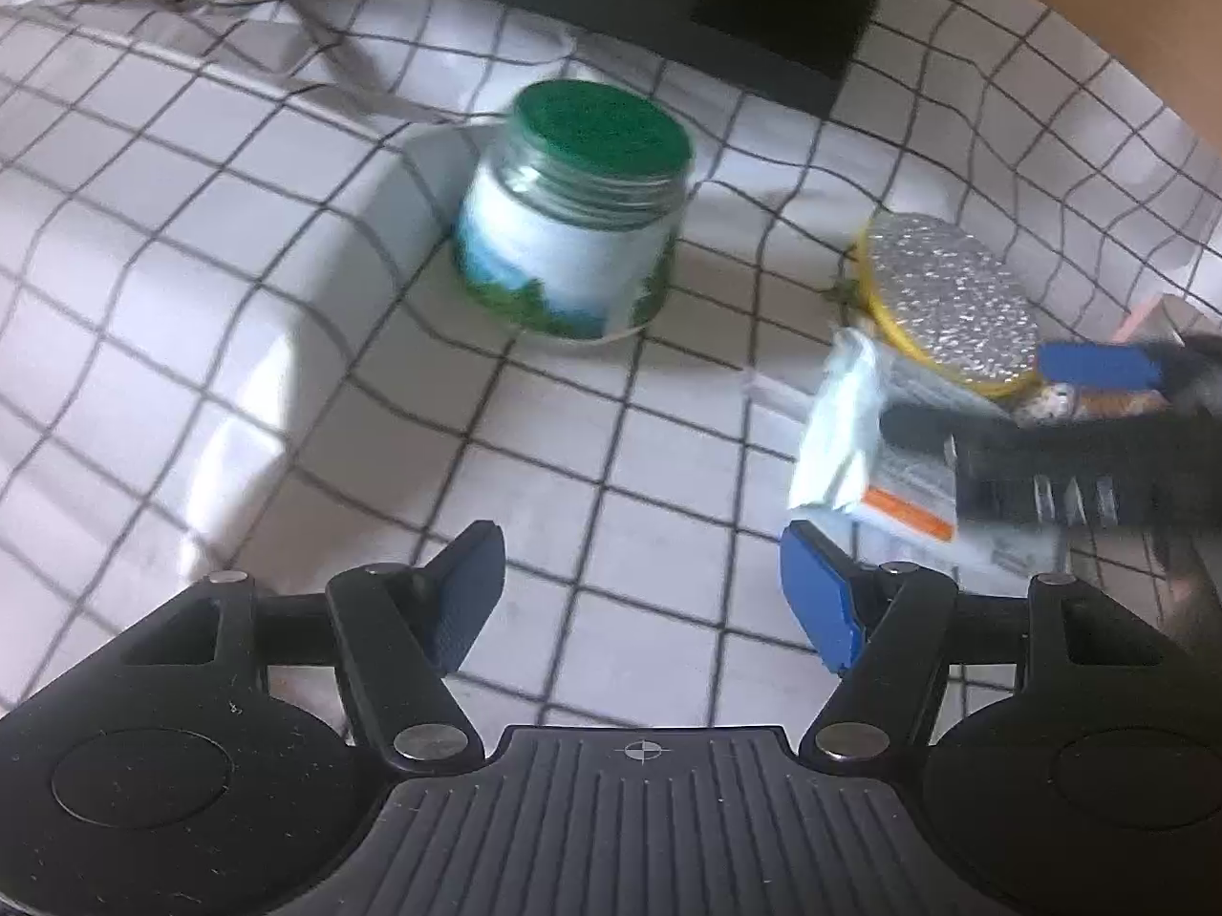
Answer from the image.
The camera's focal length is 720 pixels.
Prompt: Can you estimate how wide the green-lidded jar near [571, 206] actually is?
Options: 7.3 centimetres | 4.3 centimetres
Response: 7.3 centimetres

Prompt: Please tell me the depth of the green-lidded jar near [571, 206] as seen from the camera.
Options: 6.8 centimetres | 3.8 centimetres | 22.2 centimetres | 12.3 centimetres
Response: 22.2 centimetres

